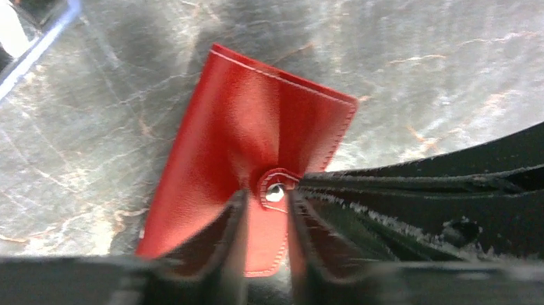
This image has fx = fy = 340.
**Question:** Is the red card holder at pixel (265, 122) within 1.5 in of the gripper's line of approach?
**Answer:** yes

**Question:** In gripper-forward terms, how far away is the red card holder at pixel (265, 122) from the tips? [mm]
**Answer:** 24

